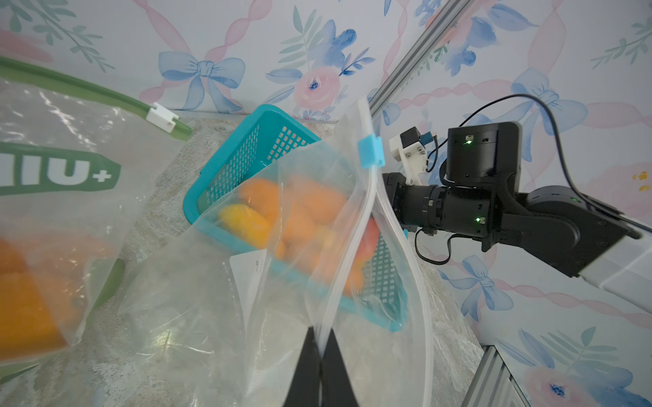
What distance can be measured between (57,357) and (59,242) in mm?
184

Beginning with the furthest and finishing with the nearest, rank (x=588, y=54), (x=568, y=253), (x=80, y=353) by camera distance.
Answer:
1. (x=588, y=54)
2. (x=80, y=353)
3. (x=568, y=253)

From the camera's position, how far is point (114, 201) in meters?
0.152

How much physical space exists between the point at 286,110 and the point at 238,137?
0.295m

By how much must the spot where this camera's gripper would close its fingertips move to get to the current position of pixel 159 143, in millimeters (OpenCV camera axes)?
(-106, -90, 55)

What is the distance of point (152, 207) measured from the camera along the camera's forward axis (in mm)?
334

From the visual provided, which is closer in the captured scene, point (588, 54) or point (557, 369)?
point (588, 54)

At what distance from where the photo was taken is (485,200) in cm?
25.6

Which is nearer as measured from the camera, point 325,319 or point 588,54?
point 325,319

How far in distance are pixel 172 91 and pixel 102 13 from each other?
0.130 metres

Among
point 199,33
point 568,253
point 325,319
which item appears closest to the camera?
point 325,319

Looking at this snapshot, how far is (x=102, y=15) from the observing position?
29.5 centimetres

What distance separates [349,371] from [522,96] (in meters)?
0.623

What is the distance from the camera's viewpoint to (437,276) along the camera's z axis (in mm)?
627

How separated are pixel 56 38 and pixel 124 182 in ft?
1.033

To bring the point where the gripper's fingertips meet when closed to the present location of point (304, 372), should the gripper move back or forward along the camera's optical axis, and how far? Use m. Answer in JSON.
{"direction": "back", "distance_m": 0.026}

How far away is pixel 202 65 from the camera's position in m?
0.408

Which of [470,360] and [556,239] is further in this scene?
[470,360]

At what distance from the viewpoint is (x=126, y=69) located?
0.357 m

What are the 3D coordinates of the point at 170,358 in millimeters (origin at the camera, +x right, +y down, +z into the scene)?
(-180, 169, 272)

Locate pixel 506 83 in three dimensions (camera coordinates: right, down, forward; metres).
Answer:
(0.418, -0.262, 0.513)

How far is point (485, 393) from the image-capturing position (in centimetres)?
51.7

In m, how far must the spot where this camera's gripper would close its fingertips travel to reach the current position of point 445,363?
0.549

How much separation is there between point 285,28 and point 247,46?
0.256ft

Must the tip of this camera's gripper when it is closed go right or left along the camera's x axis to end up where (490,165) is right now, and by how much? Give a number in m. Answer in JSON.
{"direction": "right", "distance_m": 0.179}

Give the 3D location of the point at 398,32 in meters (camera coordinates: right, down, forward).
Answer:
(0.186, -0.398, 0.550)

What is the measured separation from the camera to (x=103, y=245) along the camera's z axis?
0.161 m
